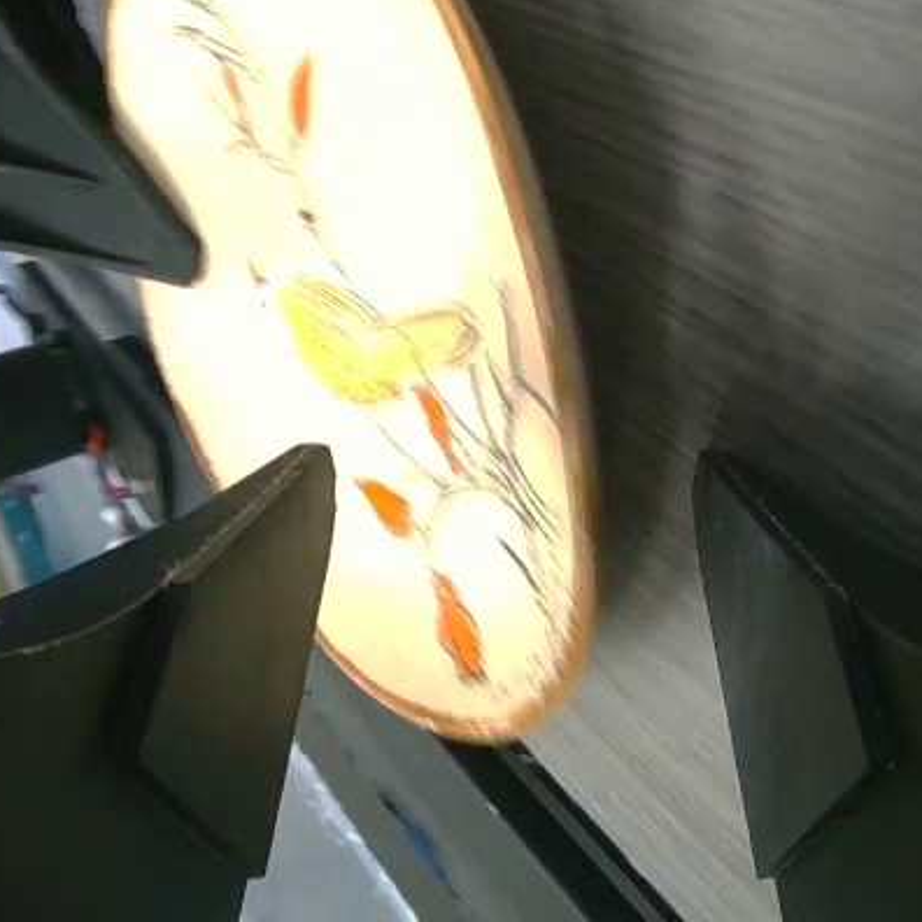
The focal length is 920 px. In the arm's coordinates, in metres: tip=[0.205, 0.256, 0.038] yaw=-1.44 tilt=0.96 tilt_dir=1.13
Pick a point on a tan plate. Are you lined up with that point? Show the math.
Tan plate: pixel (306, 89)
Going straight down, the gripper lands at: (558, 453)
Error right in the image ≈ -0.077 m
Error up in the image ≈ 0.052 m
Image right, in the arm's axes = (cos(yaw), sin(yaw)) = (cos(-1.44), sin(-1.44)) = (0.130, -0.991)
Image up, in the arm's axes = (-sin(yaw), cos(yaw)) = (0.991, 0.130)
Move = error right × image right + error up × image up = -0.077 × (0.130, -0.991) + 0.052 × (0.991, 0.130) = (0.042, 0.083) m
Target = tip + move = (0.205, 0.256) + (0.042, 0.083) = (0.247, 0.339) m
Distance to move = √(0.042² + 0.083²) = 0.093 m
Lined up (within 0.02 m)? 0.093 ≥ 0.02, so no
